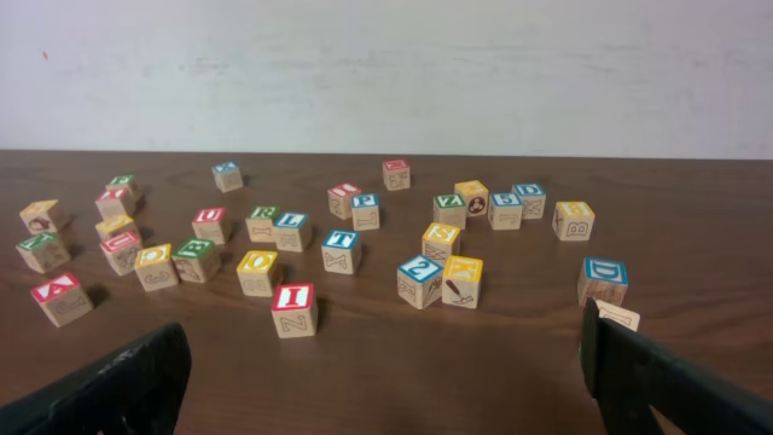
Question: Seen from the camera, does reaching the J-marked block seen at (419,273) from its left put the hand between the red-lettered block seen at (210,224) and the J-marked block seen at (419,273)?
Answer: yes

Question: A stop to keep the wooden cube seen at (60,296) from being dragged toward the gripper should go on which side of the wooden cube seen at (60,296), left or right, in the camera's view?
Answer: right

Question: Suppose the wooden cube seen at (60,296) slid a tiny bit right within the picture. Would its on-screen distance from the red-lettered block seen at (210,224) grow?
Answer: no

